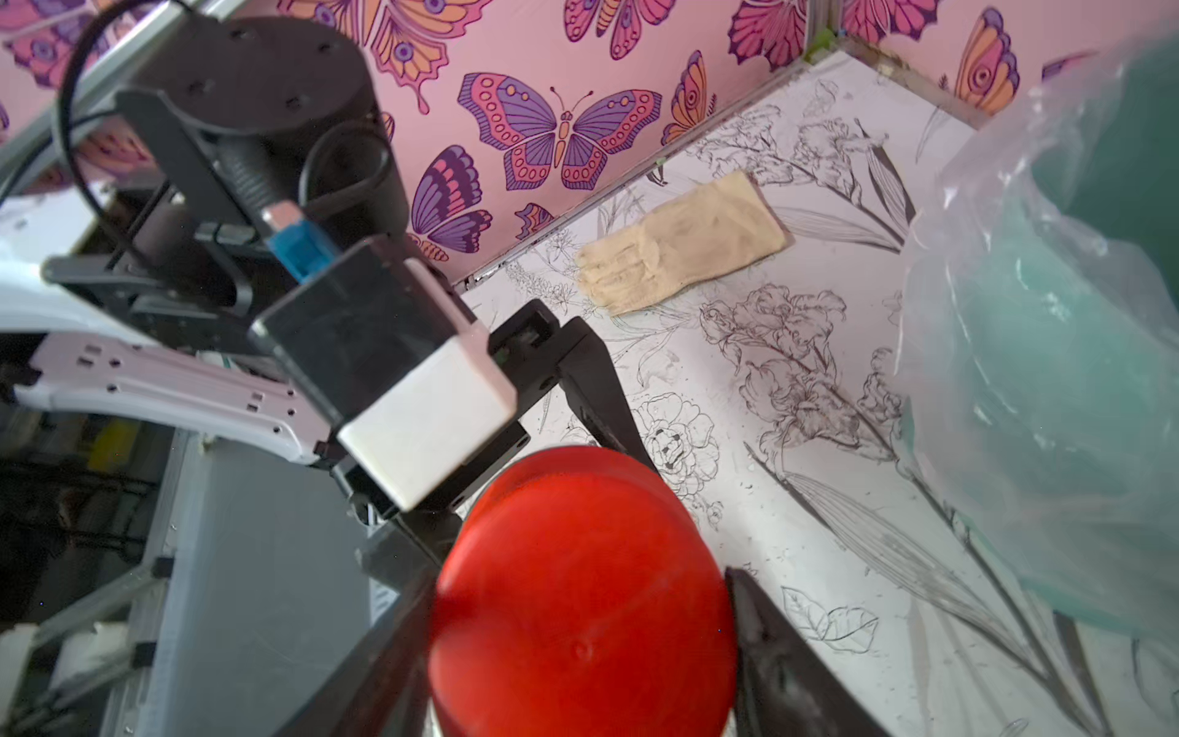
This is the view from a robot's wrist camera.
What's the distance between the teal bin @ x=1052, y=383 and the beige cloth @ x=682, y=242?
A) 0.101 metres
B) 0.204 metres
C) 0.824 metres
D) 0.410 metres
D
